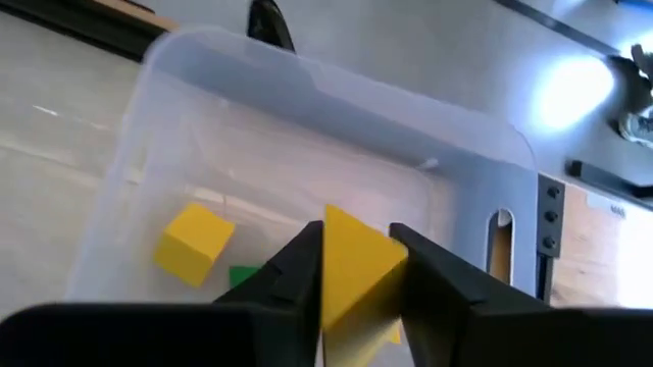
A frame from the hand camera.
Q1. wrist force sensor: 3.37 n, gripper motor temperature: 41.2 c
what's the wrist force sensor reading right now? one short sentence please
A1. the wrist force sensor reads 3.37 n.

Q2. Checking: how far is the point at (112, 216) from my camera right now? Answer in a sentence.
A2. From the look of it, the point at (112, 216) is 196 mm from the camera.

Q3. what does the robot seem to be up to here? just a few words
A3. moving blocks with a bin

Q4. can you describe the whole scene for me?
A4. a black gripper is holding a yellow block over a clear plastic bin. there's another yellow block in the bin, and something green is partly hidden behind the gripper. the bin sits on a pale surface with some dark metal parts and bright reflections around it.

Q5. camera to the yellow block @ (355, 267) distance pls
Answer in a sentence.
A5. From the look of it, the yellow block @ (355, 267) is 77 mm from the camera.

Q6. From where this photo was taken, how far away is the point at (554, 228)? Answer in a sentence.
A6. Measured from the camera, the point at (554, 228) is 264 mm away.

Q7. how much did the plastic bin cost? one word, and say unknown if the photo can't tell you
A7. unknown

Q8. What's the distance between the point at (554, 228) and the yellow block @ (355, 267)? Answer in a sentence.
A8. As the crow flies, the point at (554, 228) to the yellow block @ (355, 267) is 257 mm.

